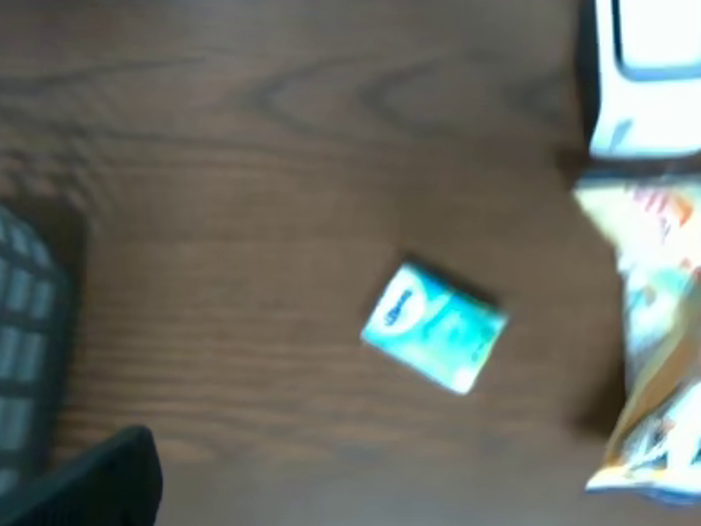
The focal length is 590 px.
<question>how far left right up down to get on the scanner
No need to be exact. Reply in plain English.</question>
<answer>Needs 14 centimeters to the right and 3 centimeters up to point at the scanner.</answer>
<question>How far away is the box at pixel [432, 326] from the hand's fingertips? No need to be exact. Tell me briefly.</question>
<answer>Something like 26 centimeters.</answer>
<question>Tell me the along-axis distance from the gripper's tips to the bag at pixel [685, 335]. No need to be exact. Tell me briefly.</question>
<answer>Around 20 centimeters to go.</answer>
<question>Project the fingertip-to-scanner vector onto the approach axis: how long is it? No need to be exact. Tell me briefly.</question>
<answer>About 31 centimeters along the axis.</answer>
<question>gripper has to go right for the bag? Answer yes or no.</question>
<answer>yes</answer>
